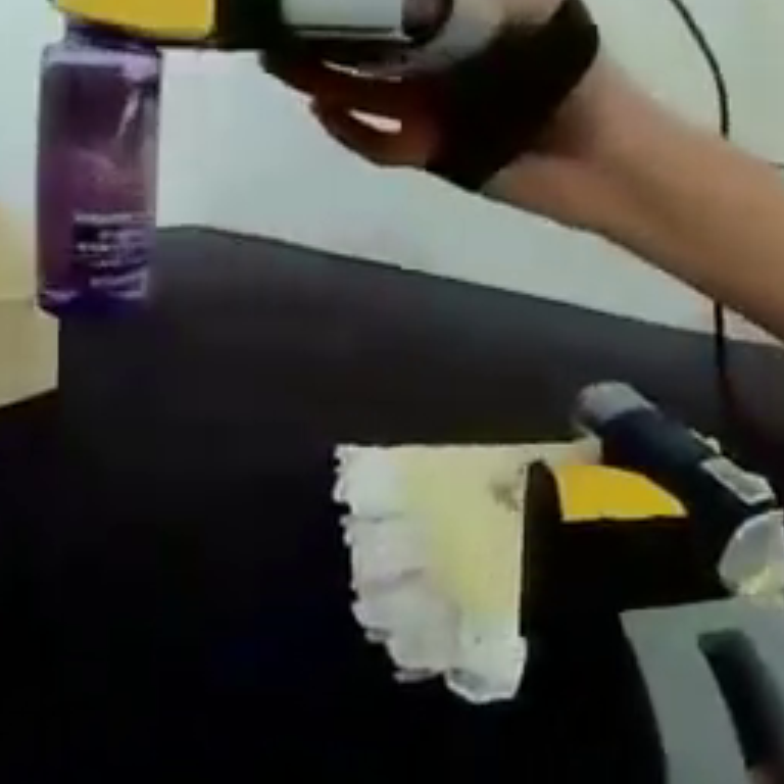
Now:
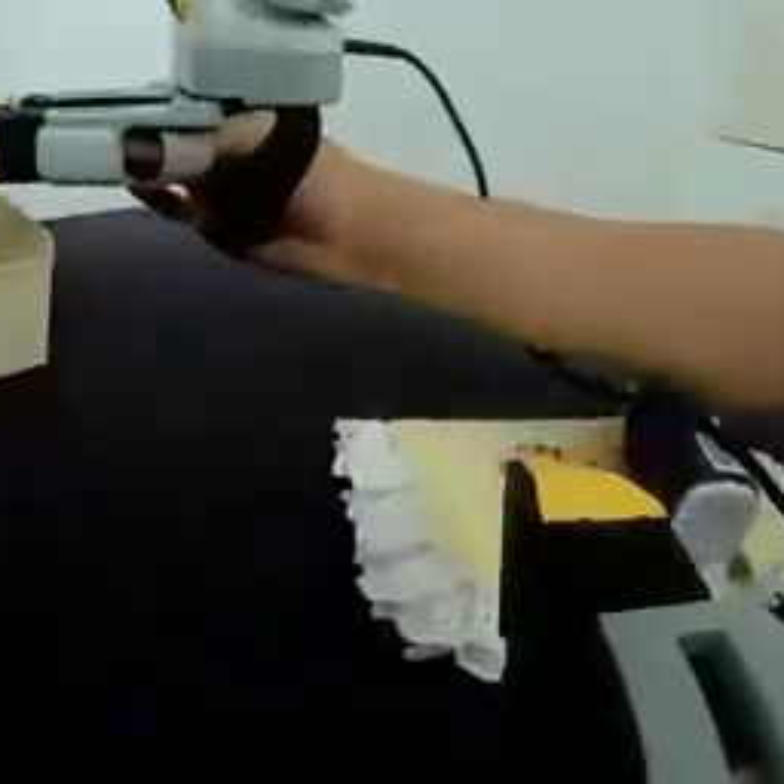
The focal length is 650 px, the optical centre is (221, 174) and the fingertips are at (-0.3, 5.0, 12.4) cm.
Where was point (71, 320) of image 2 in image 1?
[77, 348]
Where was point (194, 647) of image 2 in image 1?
[190, 667]
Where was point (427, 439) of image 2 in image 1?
[424, 464]
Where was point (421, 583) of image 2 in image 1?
[412, 609]
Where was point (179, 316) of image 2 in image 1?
[185, 343]
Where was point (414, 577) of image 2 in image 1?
[407, 603]
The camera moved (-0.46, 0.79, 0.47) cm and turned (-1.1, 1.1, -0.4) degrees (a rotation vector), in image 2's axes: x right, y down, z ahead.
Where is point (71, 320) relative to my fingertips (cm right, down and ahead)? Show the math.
Same point in image 1: (77, 348)
Lens distortion: too large to triangulate
Estimated depth ≈ 34.8 cm
Right of the camera ≈ -8.3 cm
Down from the camera ≈ 8.1 cm
Offset = (right, down, depth) - fingertips = (-8.3, 8.1, 34.8) - (-0.3, 5.0, 12.4) = (-8.0, 3.1, 22.4) cm
Is that point where the fingertips would close? no
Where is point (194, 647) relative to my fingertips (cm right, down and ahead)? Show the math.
Same point in image 1: (190, 667)
Lens distortion: too large to triangulate
Estimated depth ≈ 13.0 cm
Right of the camera ≈ -0.7 cm
Down from the camera ≈ 11.8 cm
Offset = (right, down, depth) - fingertips = (-0.7, 11.8, 13.0) - (-0.3, 5.0, 12.4) = (-0.4, 6.8, 0.6) cm
Is that point where the fingertips would close? no
